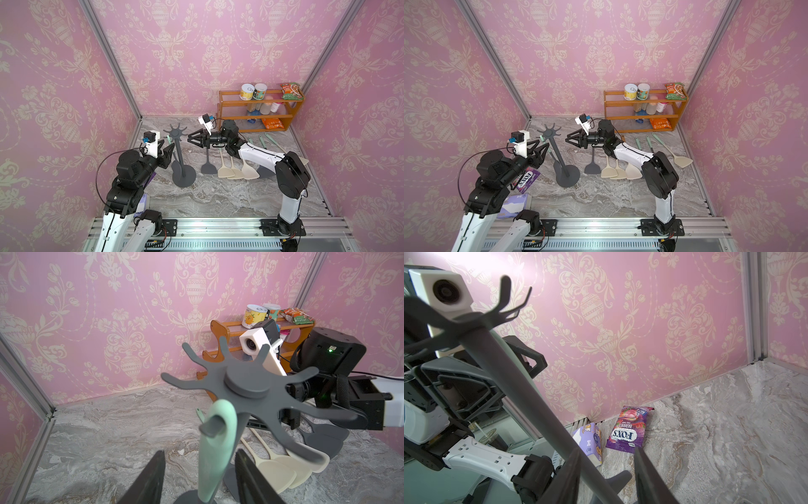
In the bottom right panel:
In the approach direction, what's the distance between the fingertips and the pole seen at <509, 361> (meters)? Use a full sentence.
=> Depth-wise, along the approach, the pole seen at <509, 361> lies in front of the fingers by 0.033 m.
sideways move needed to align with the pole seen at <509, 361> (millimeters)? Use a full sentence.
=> To be in line with the pole seen at <509, 361>, the fingertips should slide 71 mm to the left.
